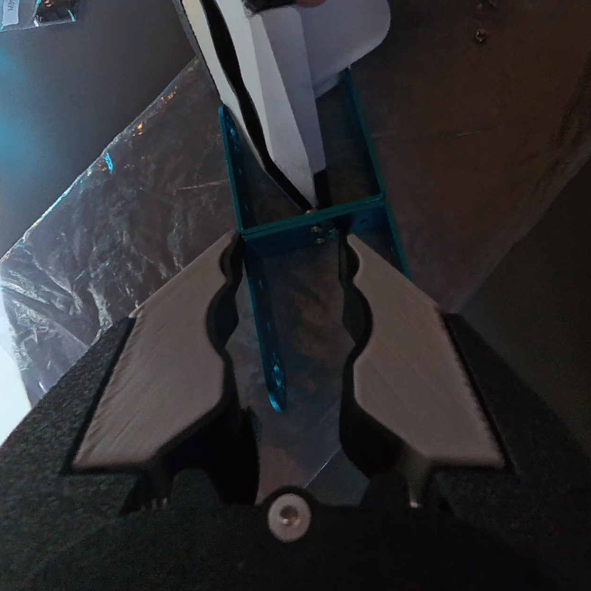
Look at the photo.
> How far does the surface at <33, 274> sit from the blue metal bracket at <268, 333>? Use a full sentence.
distance from the blue metal bracket at <268, 333> to the surface at <33, 274> is roughly 12.2 cm
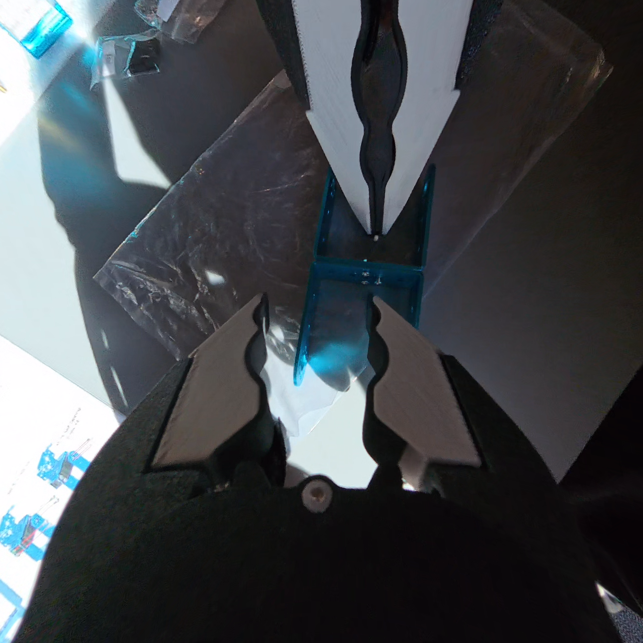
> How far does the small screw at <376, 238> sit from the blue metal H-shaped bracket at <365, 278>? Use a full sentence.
distance from the blue metal H-shaped bracket at <365, 278> to the small screw at <376, 238> is roughly 2.8 cm
